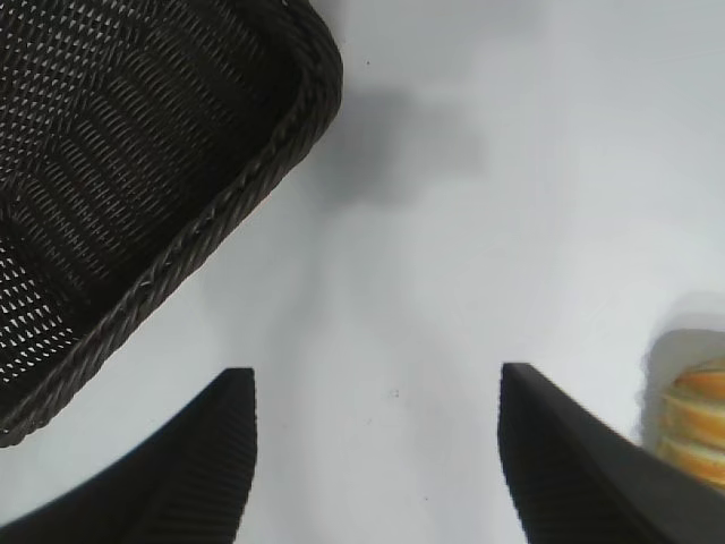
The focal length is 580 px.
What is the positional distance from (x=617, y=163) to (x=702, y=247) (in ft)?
0.196

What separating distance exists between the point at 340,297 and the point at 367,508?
0.123m

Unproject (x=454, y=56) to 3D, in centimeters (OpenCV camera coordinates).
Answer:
(5.0, -11.4, 32.8)

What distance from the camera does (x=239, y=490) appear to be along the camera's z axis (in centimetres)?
10.7

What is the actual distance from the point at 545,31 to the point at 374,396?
0.225m

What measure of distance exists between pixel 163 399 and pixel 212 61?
211mm

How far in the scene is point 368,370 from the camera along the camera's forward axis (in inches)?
13.39

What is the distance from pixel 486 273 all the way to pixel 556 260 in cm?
3.8

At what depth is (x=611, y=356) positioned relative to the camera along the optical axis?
12.19 inches

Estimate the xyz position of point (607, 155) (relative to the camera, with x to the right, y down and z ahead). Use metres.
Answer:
(0.128, -0.055, 0.310)

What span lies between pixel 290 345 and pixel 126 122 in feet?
0.556

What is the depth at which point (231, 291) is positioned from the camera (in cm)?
36.1

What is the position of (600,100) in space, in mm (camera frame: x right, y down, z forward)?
(125, -85, 311)

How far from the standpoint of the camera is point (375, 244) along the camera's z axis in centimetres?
34.0

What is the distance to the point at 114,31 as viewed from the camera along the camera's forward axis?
0.354 m

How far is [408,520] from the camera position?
0.332 m

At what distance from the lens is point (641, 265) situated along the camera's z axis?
0.306 metres

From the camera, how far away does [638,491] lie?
0.243 ft
